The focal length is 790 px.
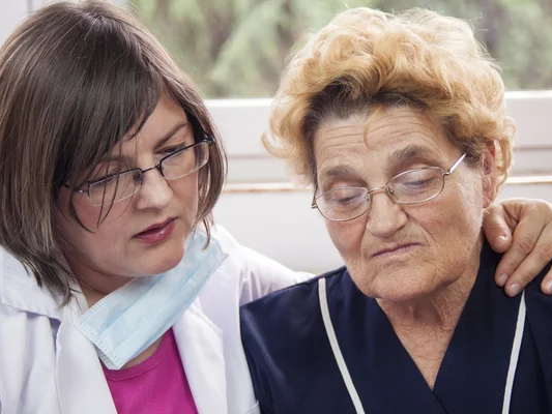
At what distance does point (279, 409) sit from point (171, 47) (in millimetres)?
1362

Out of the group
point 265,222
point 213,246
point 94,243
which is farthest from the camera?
point 265,222

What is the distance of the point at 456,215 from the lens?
158 cm

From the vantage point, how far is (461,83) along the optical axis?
5.22ft

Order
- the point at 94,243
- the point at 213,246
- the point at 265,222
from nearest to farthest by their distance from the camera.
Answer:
the point at 94,243 → the point at 213,246 → the point at 265,222

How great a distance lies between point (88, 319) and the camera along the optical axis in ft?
5.21

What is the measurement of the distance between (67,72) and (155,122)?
0.60 ft

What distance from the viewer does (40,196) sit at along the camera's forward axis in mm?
1449

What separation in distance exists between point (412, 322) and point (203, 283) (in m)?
0.47

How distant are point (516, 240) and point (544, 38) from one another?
1.16 m

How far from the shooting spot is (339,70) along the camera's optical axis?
160cm

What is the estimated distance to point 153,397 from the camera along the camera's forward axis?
1631mm

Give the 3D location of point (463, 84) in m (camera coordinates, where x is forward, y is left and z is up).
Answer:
(1.59, -0.38, 0.25)

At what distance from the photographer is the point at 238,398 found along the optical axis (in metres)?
1.71

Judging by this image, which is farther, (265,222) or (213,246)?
(265,222)

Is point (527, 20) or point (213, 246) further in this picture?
point (527, 20)

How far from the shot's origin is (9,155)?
1468 mm

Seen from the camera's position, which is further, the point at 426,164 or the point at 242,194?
the point at 242,194

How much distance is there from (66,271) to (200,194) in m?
0.36

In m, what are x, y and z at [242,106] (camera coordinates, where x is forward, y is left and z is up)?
(2.53, 0.11, 0.32)

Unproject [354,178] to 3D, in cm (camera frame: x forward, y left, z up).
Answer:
(160, -16, 6)

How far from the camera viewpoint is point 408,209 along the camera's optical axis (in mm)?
1557

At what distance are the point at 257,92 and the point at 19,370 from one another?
1.40 meters
